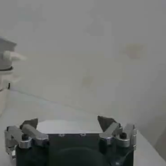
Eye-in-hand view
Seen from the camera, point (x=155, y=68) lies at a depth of 67.5 cm.
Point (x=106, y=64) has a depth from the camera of 66.6 cm.
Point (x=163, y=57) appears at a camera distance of 66.8 cm.
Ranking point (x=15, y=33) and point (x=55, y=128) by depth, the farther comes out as point (x=15, y=33).
